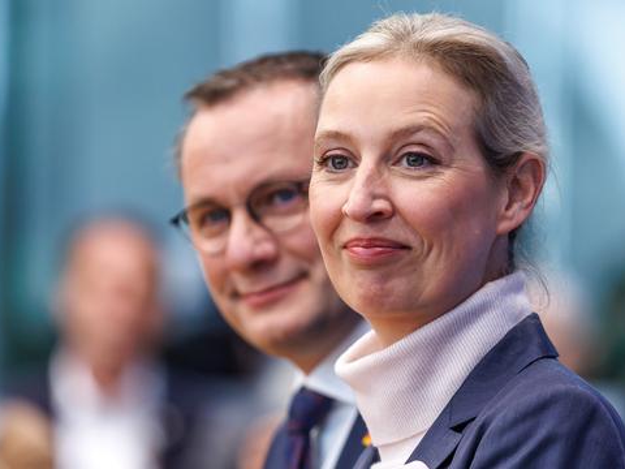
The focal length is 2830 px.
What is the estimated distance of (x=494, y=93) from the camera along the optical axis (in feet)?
10.5

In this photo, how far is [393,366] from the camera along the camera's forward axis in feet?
10.5

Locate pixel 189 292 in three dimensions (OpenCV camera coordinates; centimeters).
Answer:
(-51, 24, 1180)

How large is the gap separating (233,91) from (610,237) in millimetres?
8524

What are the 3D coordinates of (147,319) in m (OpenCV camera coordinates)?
(-0.54, 0.28, 9.20)

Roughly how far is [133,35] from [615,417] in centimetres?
1040

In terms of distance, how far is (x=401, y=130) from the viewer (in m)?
3.13

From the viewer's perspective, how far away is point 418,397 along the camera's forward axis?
3219 mm

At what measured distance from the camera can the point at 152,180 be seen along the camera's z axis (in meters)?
12.9

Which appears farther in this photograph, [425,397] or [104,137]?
[104,137]

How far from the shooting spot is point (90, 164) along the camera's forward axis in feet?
42.9

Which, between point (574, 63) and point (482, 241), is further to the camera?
point (574, 63)

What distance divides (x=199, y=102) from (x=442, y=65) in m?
1.21

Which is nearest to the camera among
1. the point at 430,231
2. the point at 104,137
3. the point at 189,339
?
the point at 430,231

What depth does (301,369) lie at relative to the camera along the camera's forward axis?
428 centimetres

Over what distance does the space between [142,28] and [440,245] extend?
10.2 m

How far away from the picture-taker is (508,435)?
2912 millimetres

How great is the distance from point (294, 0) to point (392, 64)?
995cm

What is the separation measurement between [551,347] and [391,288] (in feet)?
0.70

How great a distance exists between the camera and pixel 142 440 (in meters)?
8.72

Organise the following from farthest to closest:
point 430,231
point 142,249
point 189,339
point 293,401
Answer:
1. point 189,339
2. point 142,249
3. point 293,401
4. point 430,231

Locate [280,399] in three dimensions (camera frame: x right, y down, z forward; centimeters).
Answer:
(-12, 62, 1061)

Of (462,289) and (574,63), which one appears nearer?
(462,289)
